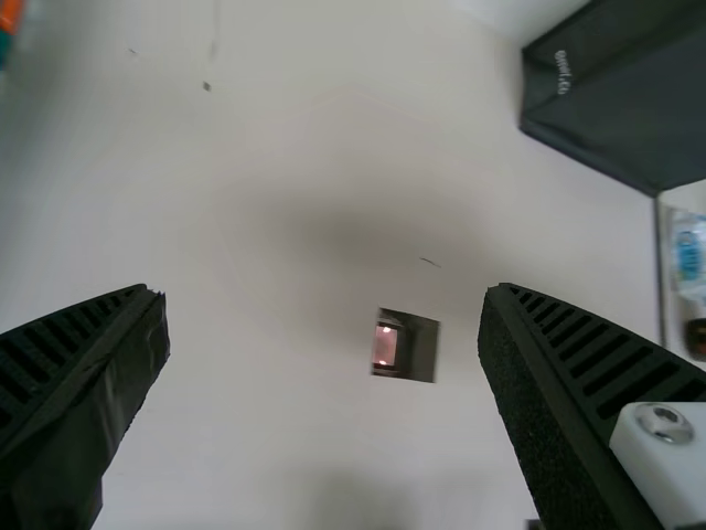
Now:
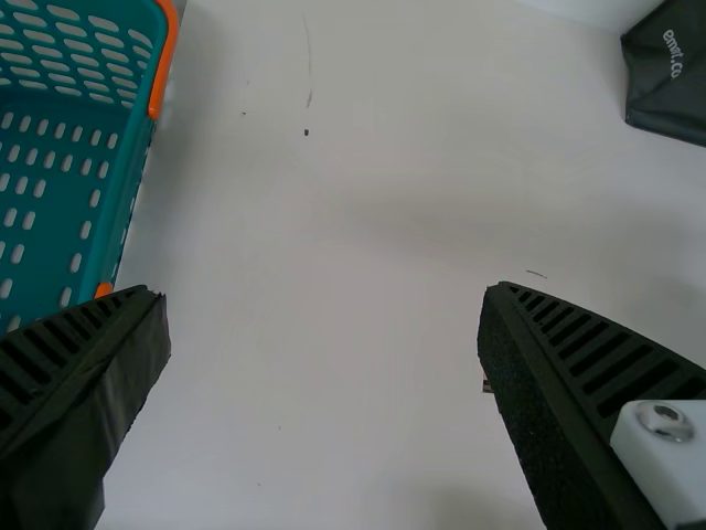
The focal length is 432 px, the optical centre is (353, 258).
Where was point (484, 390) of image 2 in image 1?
[373, 373]
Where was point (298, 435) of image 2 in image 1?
[172, 421]
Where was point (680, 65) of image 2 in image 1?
[567, 84]
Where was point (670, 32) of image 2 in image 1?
[562, 52]
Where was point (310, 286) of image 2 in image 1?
[198, 257]
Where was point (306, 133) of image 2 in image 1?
[207, 88]
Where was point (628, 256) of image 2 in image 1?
[511, 253]
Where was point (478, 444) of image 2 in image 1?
[364, 427]
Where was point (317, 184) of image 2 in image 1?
[215, 146]
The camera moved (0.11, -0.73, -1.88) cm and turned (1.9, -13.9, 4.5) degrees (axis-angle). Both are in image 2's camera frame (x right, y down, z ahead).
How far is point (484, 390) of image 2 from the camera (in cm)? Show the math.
Match in image 1: (373, 373)
Lens distortion: small
Corrected for the turn = (373, 373) rotated by (-1.9, 13.9, -4.5) degrees = (492, 388)
Disparity in x = 492 − 484 = 8 px, too small to triangulate
Depth by eye ≈ 37.5 cm
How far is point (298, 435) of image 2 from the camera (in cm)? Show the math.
Match in image 1: (172, 421)
Lens distortion: small
Corrected for the turn = (172, 421) rotated by (-1.9, 13.9, -4.5) degrees = (297, 436)
Disparity in x = 297 − 298 = -1 px, too small to triangulate
Depth by eye ≈ 33.5 cm
